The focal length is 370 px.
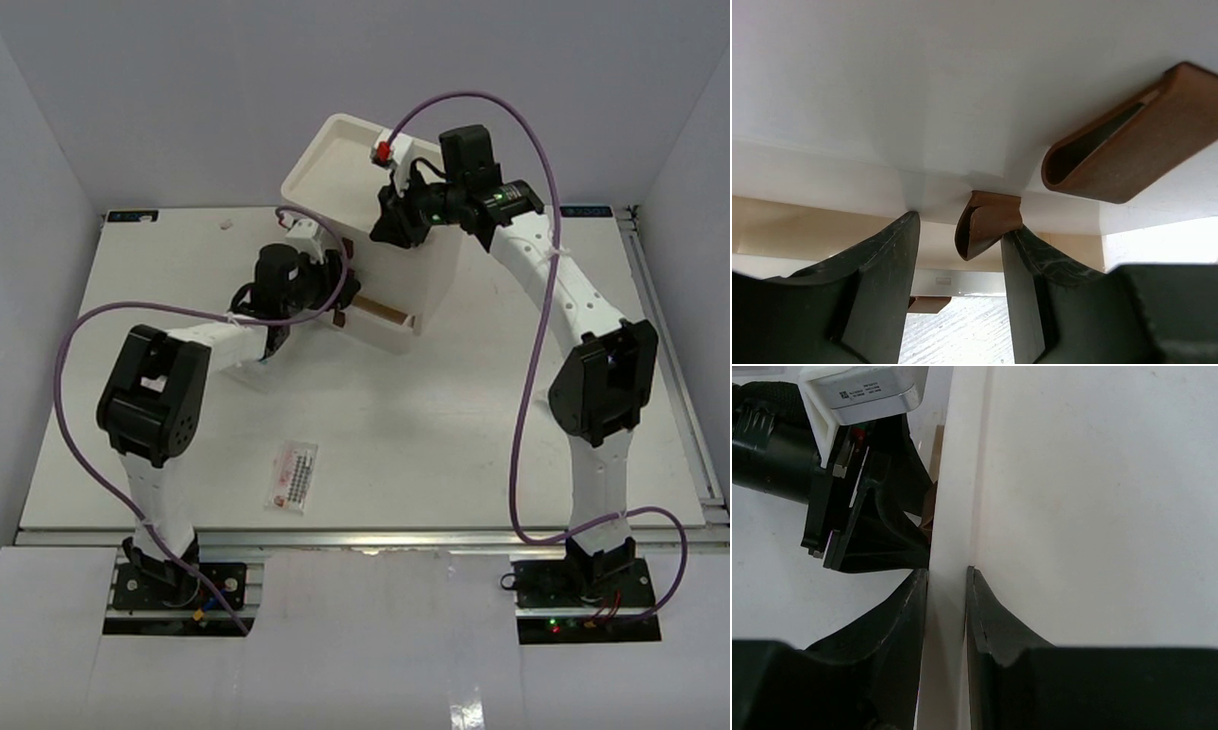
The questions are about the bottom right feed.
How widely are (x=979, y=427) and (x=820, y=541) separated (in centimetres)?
13.4

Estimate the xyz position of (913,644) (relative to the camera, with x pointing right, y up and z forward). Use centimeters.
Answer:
(-1.9, -2.9, 11.3)

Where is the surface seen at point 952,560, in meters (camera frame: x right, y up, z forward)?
(-0.009, -0.005, 0.142)

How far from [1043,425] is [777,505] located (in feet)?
1.084

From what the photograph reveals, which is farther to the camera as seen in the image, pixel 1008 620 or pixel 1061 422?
pixel 1061 422

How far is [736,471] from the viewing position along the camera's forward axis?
0.199 m

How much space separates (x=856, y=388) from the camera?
0.493 ft

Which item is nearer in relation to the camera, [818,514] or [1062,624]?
[1062,624]

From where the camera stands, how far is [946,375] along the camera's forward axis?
0.430 metres

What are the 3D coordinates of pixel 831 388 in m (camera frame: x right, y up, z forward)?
(-0.060, 0.067, 0.150)

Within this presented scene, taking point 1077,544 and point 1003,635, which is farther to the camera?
point 1077,544

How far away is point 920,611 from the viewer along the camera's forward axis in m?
0.128

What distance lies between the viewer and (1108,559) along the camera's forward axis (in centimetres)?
17.5

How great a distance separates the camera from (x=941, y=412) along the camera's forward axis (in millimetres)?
421

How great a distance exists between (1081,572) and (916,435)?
0.989 feet

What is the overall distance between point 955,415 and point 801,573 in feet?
0.976

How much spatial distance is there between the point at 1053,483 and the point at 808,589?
0.302 m

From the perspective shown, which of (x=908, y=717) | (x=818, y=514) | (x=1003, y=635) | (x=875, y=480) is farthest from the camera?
(x=818, y=514)

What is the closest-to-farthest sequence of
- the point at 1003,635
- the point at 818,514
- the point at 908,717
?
1. the point at 1003,635
2. the point at 908,717
3. the point at 818,514

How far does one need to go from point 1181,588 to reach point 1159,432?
76 millimetres

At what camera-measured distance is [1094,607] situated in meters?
0.172

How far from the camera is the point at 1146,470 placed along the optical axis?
181 mm

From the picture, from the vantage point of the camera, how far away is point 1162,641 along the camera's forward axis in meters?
0.174
